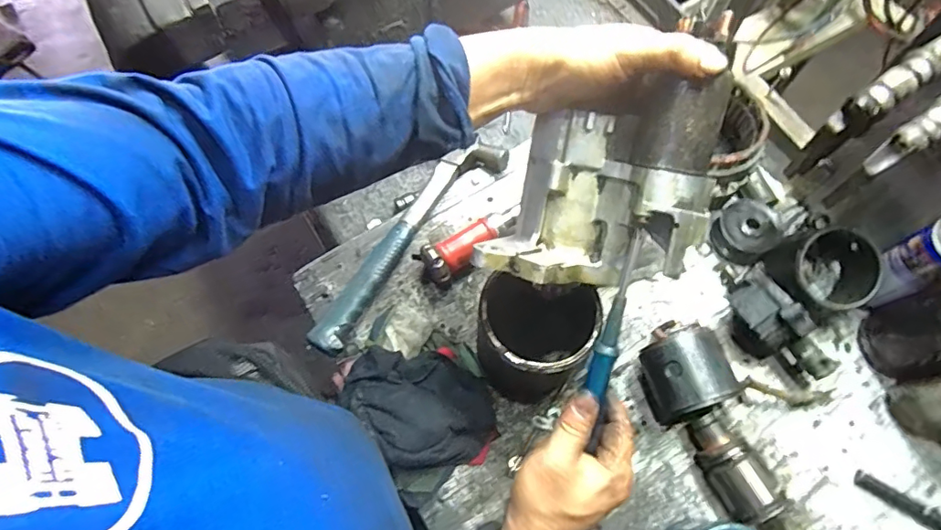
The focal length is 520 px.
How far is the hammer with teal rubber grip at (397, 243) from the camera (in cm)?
62.2
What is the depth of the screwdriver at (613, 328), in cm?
39.6
